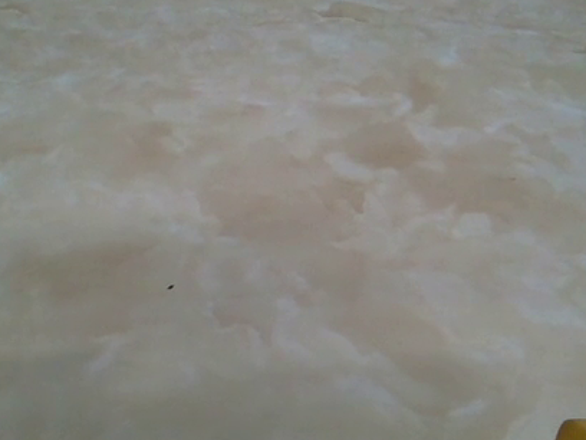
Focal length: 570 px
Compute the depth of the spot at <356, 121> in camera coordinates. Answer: 11.4 in
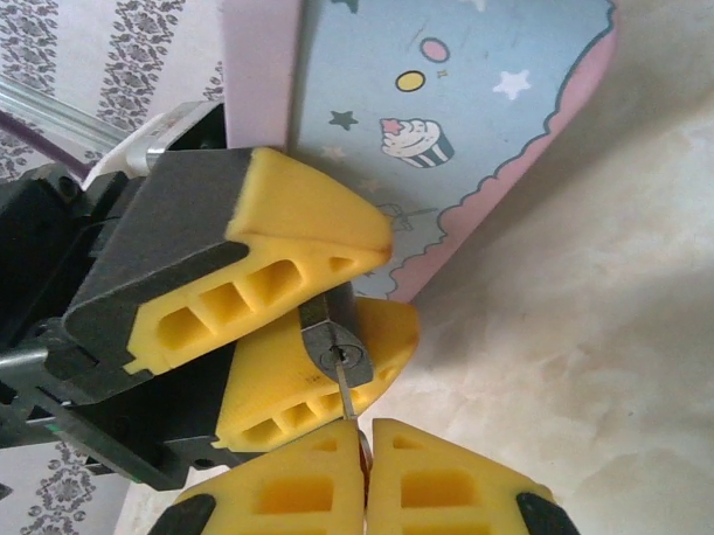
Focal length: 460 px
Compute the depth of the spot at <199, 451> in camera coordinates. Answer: 4.9 in
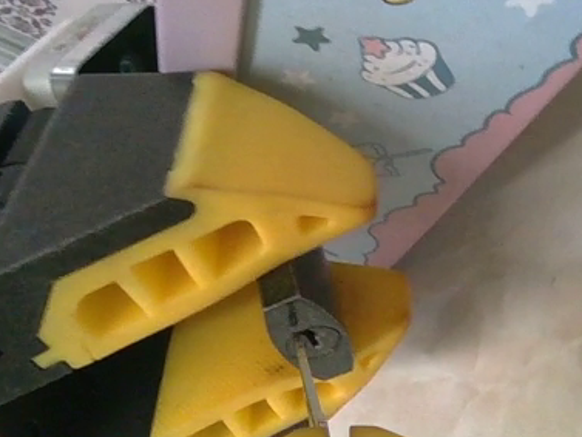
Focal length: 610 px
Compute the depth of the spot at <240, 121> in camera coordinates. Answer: 4.3 in
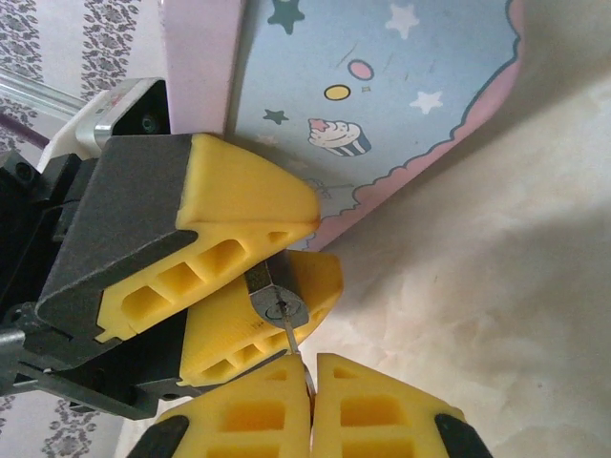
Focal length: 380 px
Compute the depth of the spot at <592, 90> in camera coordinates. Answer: 4.3 in
